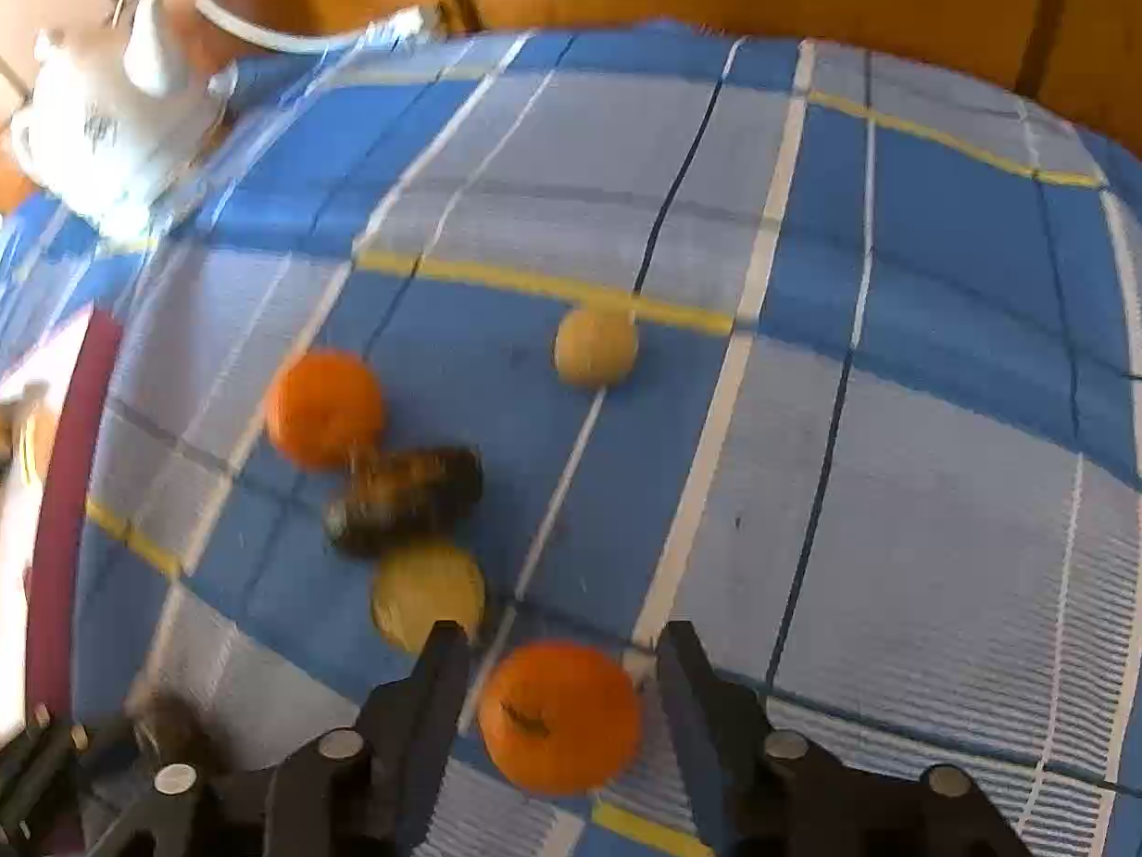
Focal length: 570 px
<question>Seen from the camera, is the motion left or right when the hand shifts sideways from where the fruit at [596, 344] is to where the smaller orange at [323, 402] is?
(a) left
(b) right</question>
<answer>(a)</answer>
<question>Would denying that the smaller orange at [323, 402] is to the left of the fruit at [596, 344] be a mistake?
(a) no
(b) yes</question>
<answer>(b)</answer>
